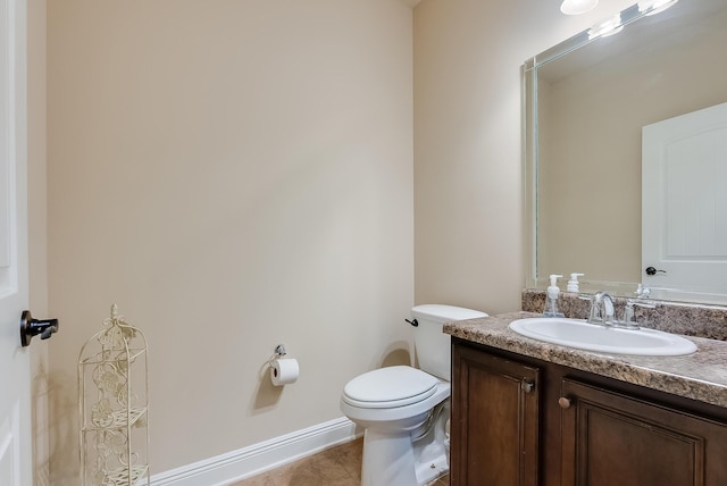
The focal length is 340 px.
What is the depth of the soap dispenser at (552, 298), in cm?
140.0
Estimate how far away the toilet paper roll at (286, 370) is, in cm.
165.5
